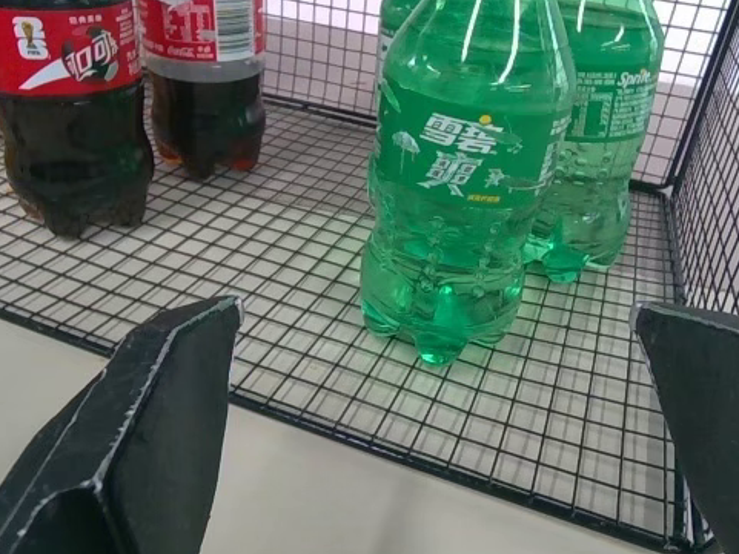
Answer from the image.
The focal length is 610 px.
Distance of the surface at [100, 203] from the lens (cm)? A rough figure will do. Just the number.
28

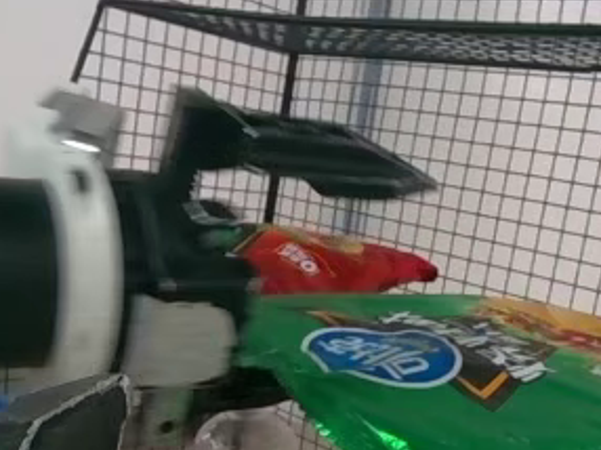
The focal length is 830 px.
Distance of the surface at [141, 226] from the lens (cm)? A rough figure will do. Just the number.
21

